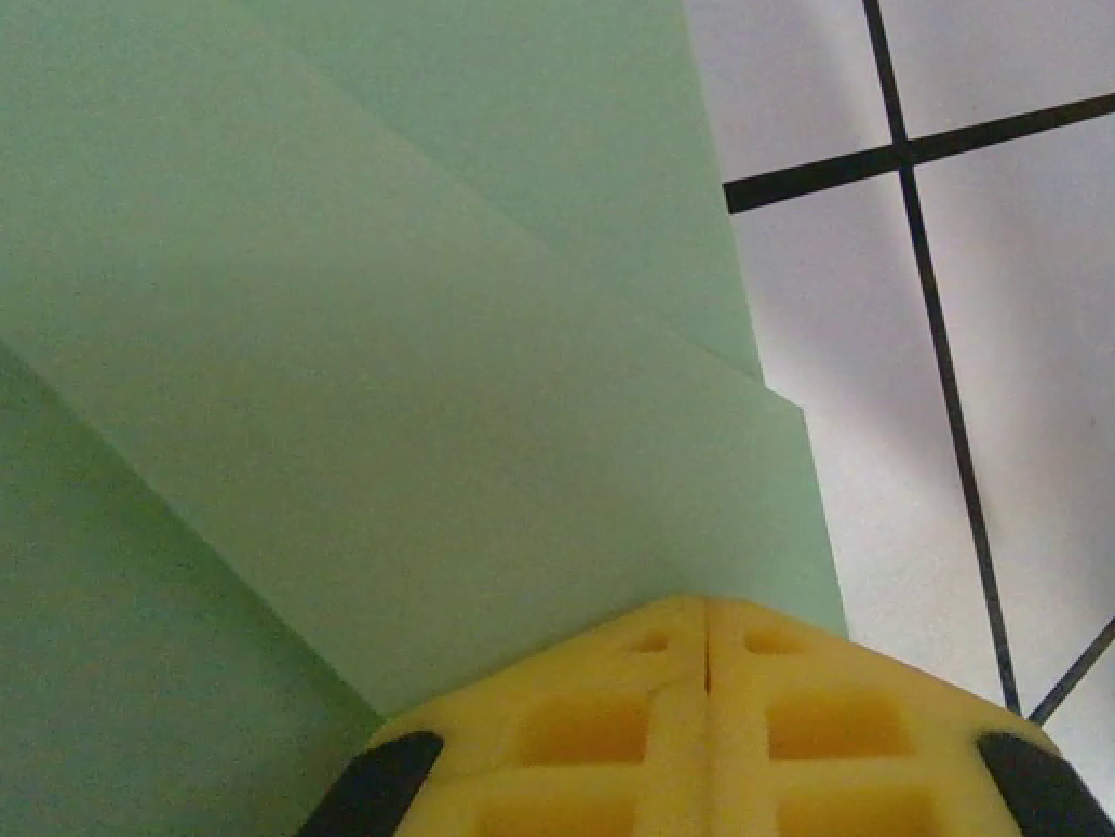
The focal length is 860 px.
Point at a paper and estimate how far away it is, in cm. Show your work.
Location: (439, 446)
Endpoints: (190, 524), (452, 177)
Size in pixels = sqrt((452 - 190)^2 + (524 - 177)^2) = 435 px
Real size ≈ 3.6 cm
Distance from the camera = focal length * real size / size in pixels = 860 * 3.6 / 435 = 7.1 cm
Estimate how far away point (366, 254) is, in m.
0.07
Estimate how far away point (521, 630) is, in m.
0.08
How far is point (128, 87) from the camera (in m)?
0.06
